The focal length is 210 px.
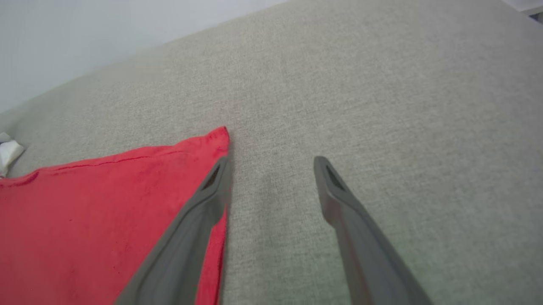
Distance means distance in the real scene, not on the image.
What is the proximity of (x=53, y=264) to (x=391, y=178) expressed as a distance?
24.6cm

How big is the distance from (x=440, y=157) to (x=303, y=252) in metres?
0.102

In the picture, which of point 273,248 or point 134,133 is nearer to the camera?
point 273,248

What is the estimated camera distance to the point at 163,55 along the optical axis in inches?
11.43

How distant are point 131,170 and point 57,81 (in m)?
0.409

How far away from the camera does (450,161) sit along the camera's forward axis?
0.122 m

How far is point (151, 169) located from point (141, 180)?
0.038ft

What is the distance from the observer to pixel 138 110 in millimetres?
220

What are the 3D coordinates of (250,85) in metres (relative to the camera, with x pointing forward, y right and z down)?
(0.196, -0.019, -0.061)

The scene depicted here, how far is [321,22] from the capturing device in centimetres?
22.8

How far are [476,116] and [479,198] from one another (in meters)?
0.059

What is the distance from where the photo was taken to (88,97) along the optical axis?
27.7 centimetres

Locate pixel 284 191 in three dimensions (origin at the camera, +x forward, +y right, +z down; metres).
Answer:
(0.135, 0.009, 0.027)

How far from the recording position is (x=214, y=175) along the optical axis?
3.68 inches

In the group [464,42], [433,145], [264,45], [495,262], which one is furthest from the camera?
[264,45]

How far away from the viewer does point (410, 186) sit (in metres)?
0.120

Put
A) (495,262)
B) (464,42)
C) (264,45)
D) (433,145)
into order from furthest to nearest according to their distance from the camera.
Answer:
(264,45), (464,42), (433,145), (495,262)

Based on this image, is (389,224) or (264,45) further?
(264,45)

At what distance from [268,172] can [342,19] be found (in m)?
0.194

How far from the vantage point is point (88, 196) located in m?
0.168

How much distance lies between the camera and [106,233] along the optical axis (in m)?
0.147

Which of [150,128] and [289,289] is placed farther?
[150,128]

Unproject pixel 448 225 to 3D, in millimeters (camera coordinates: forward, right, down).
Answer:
(106, 95, 41)
